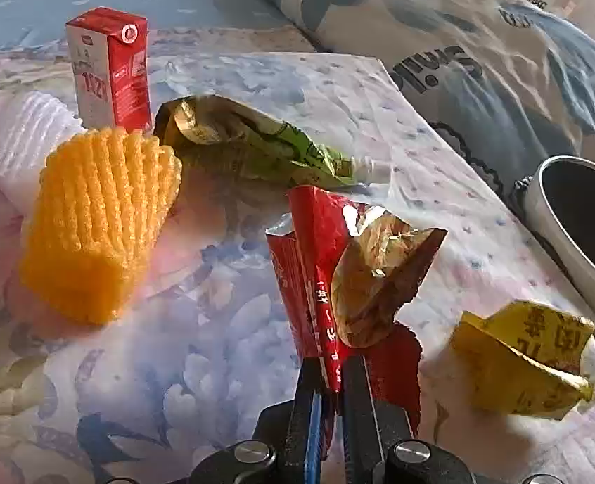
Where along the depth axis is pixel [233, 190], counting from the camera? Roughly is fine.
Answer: 25 cm
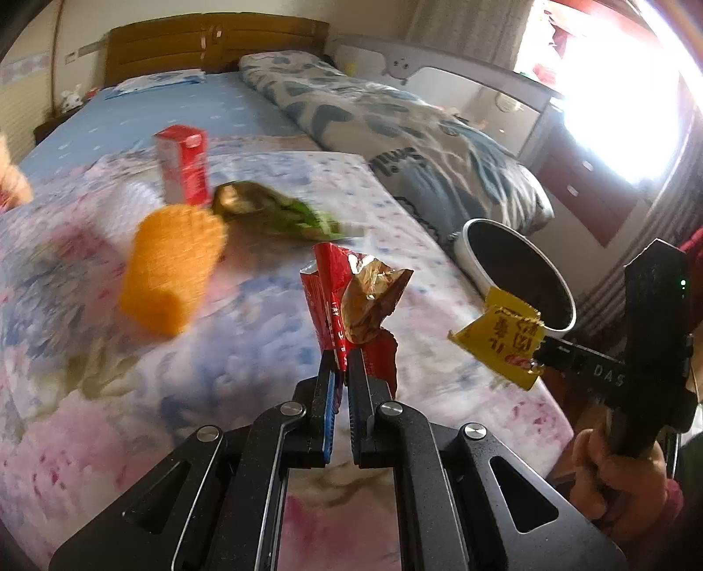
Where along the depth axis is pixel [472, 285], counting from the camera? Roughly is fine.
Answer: 26 cm
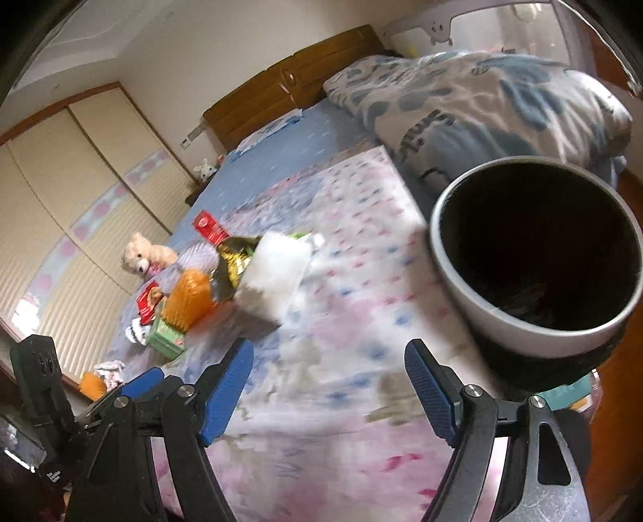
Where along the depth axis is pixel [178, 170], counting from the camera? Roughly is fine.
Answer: 217 cm
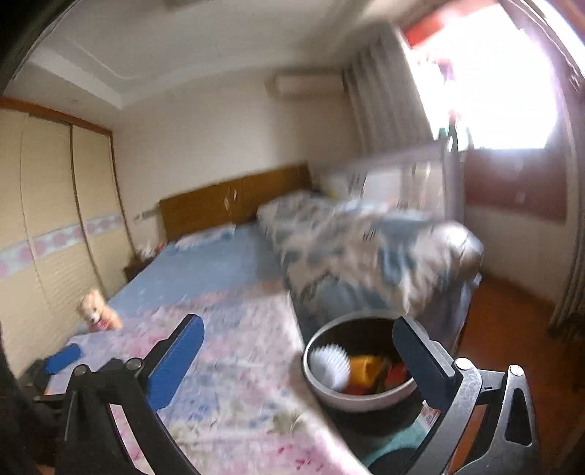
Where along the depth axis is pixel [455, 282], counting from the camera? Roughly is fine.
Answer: 53 cm
